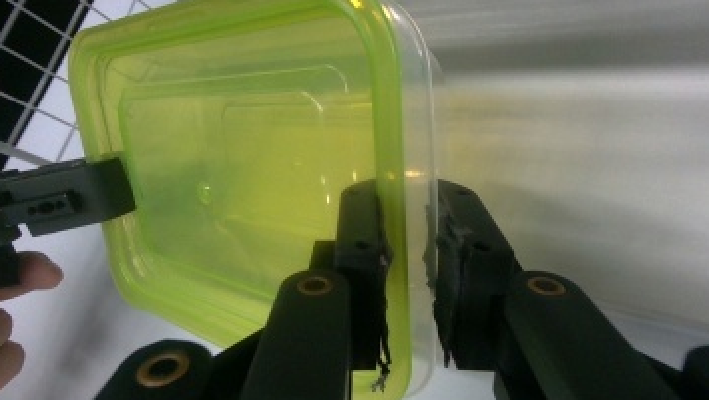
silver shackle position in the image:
no silver shackle in view
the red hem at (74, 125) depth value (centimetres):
not visible
the yellow-green translucent container at (239, 160) distance to camera (centimetres):
18.3
